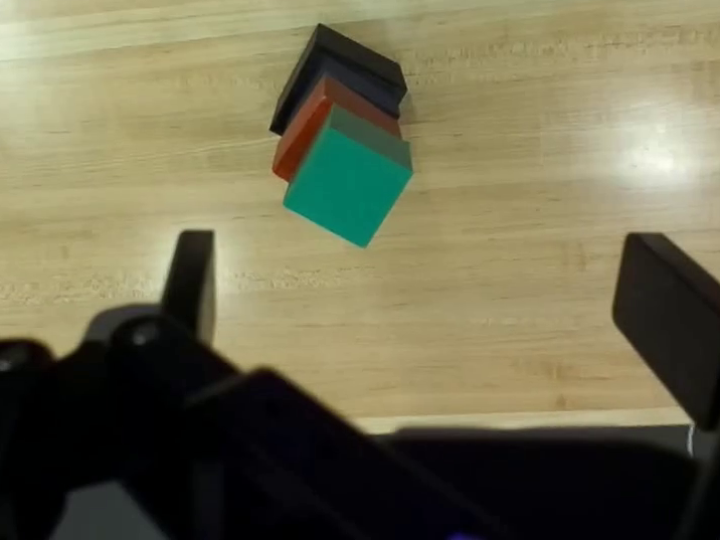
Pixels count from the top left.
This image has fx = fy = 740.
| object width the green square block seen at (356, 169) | 52 millimetres. |
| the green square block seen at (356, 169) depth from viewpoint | 375 millimetres. |
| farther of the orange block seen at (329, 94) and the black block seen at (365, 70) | The black block. |
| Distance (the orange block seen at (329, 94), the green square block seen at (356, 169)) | 48 millimetres. |
